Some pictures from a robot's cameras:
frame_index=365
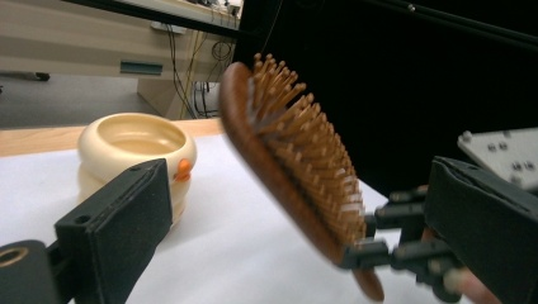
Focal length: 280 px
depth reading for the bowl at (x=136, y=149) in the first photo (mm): 252
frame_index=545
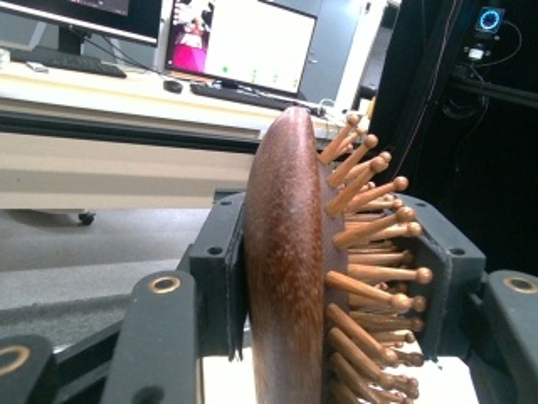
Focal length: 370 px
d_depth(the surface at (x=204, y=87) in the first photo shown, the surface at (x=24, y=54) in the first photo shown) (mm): 764
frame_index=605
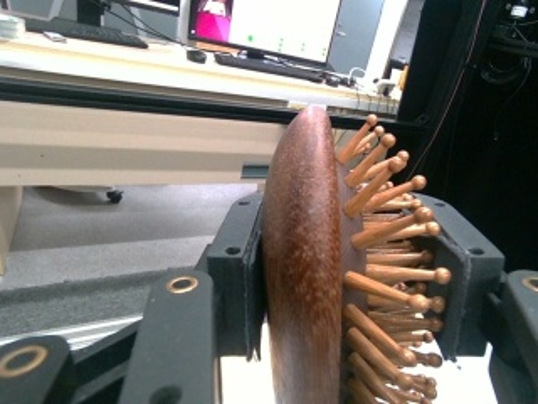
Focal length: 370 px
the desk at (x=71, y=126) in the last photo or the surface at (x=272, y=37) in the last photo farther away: surface at (x=272, y=37) in the last photo
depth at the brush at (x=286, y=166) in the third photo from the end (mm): 154
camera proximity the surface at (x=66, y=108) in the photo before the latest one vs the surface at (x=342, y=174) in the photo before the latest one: surface at (x=342, y=174) in the photo before the latest one
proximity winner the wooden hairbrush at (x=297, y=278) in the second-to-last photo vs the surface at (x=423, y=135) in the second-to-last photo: wooden hairbrush at (x=297, y=278) in the second-to-last photo
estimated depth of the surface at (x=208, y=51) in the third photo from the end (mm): 1585
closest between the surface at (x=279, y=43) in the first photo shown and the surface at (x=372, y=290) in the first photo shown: surface at (x=372, y=290) in the first photo shown
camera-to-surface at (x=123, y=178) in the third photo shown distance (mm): 1294
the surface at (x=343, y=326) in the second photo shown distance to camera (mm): 81
